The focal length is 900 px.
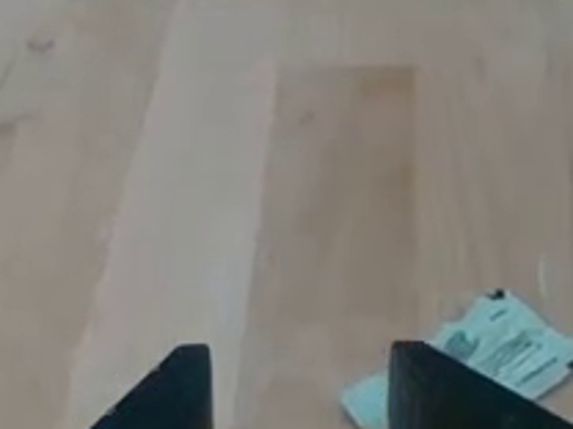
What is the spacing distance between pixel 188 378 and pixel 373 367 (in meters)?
0.151

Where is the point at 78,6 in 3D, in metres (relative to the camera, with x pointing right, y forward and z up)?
(-0.087, 0.367, 0.087)

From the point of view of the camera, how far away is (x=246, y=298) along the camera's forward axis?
257mm

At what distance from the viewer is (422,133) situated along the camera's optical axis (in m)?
0.298

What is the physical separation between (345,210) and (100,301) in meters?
0.080

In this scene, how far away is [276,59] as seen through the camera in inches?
13.05

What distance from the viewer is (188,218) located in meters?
0.281

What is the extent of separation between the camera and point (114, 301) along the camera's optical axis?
260mm

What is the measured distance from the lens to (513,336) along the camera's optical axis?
239mm

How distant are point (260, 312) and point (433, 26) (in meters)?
0.141

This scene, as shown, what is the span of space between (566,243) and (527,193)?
0.022 metres

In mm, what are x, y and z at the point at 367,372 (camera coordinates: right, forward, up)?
(21, 238, -42)

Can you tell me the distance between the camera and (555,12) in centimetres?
33.6

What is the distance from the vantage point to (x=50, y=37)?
35.5cm

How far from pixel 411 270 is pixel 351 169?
4.5 cm

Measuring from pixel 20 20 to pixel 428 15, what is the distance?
0.165m

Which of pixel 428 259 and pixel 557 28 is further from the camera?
pixel 557 28

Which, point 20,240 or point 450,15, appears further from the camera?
point 450,15

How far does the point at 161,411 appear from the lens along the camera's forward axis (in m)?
0.085

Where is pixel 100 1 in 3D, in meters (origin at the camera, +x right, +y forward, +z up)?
(-0.078, 0.368, 0.089)

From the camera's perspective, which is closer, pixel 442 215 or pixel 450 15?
pixel 442 215
